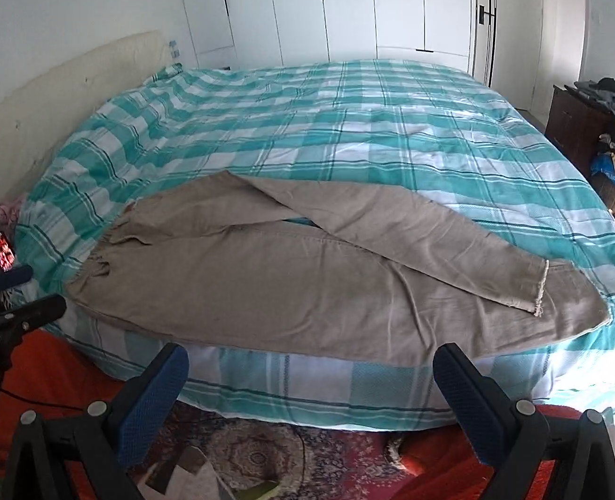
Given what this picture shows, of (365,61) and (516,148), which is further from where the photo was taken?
(365,61)

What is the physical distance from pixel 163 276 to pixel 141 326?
0.321 feet

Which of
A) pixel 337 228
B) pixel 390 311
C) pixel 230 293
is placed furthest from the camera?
pixel 337 228

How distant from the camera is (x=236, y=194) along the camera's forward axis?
1.817 ft

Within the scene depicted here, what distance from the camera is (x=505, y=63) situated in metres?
1.857

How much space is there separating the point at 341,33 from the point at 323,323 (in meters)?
2.355

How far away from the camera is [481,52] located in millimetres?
1828

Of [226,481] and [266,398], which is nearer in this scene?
[266,398]

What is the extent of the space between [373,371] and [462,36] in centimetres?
257.1

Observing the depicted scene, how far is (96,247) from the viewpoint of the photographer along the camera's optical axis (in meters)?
0.507

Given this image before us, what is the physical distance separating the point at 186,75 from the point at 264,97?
56.4cm

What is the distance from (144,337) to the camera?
1.196 feet

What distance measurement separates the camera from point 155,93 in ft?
3.325

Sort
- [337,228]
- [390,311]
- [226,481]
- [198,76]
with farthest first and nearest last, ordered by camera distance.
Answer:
[198,76] → [226,481] → [337,228] → [390,311]

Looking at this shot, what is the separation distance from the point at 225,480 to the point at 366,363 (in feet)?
2.017

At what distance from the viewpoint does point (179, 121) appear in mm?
1024

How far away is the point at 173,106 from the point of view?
1.079 metres

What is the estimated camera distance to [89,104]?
910 millimetres

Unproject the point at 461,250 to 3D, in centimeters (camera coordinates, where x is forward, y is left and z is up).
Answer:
(40.6, -23.9, 0.0)

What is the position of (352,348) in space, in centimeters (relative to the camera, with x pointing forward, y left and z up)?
(30.7, -5.0, -11.0)

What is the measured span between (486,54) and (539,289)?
2.754 meters

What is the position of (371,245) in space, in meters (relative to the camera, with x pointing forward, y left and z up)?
(0.431, -0.097, 0.007)

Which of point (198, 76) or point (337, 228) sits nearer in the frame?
point (337, 228)
